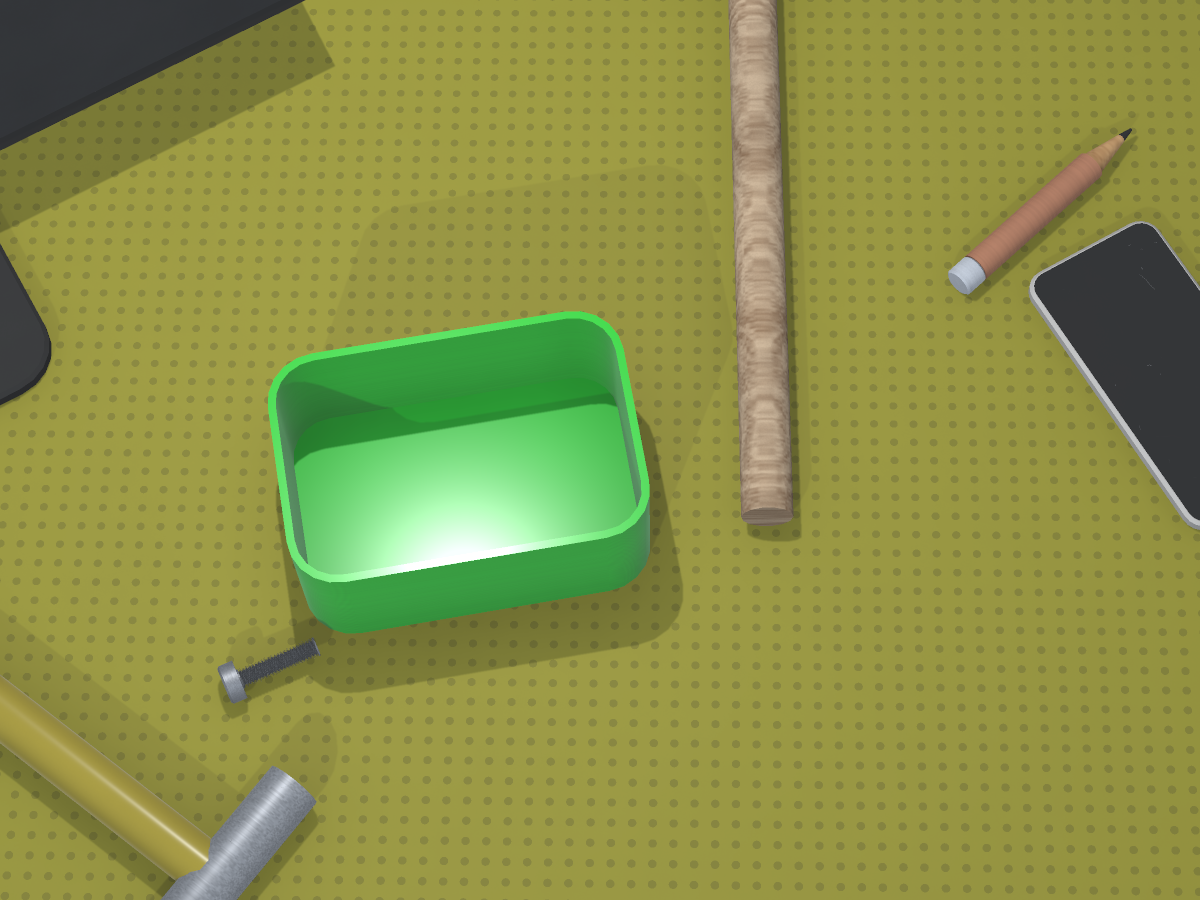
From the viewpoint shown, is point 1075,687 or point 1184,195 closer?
point 1075,687

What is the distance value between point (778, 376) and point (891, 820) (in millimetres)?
221

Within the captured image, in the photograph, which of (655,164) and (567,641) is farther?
(655,164)

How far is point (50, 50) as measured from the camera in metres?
1.312

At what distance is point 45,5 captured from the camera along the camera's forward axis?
1281 mm

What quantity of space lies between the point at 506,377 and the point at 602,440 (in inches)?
2.20

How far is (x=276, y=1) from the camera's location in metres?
1.376

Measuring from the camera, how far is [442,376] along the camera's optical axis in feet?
4.489

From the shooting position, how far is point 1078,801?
1313 millimetres

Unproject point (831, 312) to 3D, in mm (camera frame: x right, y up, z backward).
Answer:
(115, 68, -1410)

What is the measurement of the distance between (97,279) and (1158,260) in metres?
0.530

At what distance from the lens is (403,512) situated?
4.497 feet

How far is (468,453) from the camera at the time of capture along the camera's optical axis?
4.534 feet

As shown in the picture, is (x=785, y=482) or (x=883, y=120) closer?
(x=785, y=482)

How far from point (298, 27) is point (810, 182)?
280mm

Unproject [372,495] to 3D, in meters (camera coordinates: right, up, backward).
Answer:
(-0.110, -0.022, -1.375)

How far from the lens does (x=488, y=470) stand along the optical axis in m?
1.378
